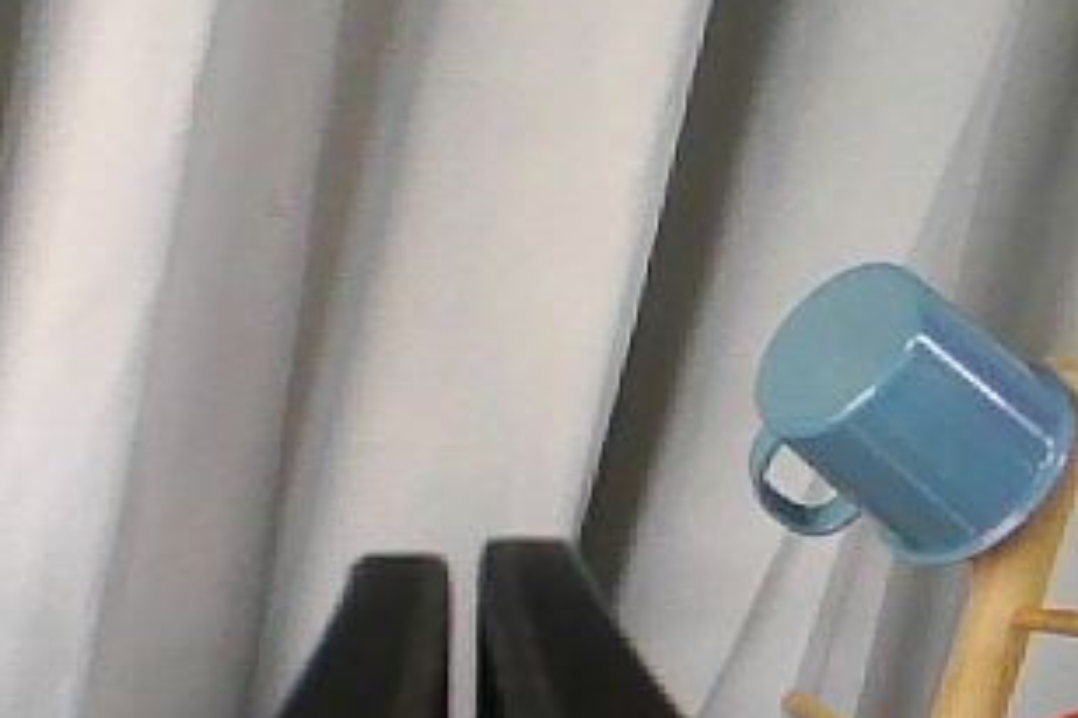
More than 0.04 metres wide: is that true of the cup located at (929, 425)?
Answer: yes
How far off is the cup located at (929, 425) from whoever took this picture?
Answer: ~0.491 metres
